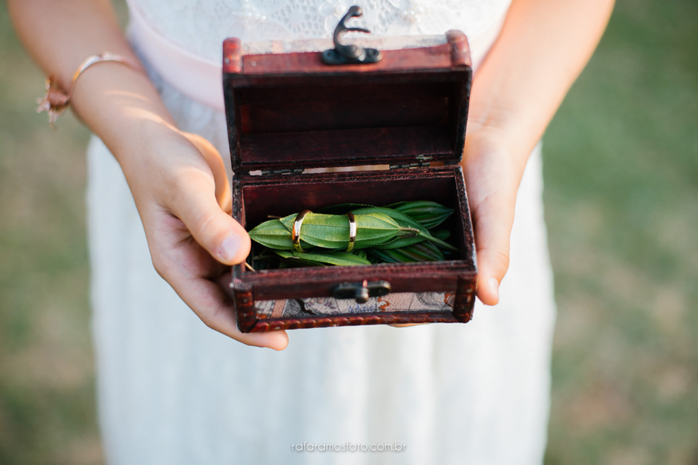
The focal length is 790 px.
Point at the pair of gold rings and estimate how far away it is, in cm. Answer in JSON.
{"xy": [300, 223], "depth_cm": 36.8}
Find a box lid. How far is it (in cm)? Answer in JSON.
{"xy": [347, 104], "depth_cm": 37.3}
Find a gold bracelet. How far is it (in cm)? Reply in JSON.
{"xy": [63, 97], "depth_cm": 41.6}
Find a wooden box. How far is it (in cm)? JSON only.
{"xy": [349, 136], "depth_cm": 38.3}
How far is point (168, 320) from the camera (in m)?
0.447
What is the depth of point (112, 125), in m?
0.387
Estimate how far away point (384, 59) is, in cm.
33.5
